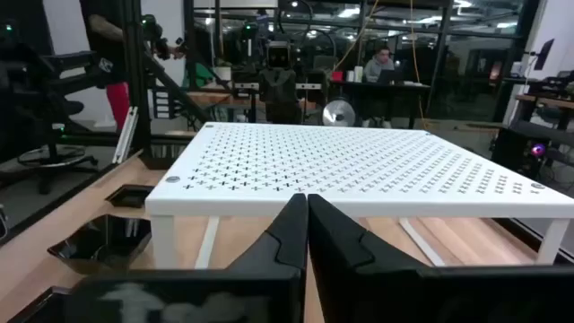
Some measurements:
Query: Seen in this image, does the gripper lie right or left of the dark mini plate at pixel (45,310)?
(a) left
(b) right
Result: b
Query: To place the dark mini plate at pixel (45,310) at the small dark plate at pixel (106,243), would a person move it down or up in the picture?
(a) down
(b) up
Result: b
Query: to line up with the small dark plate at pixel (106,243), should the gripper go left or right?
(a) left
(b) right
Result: a
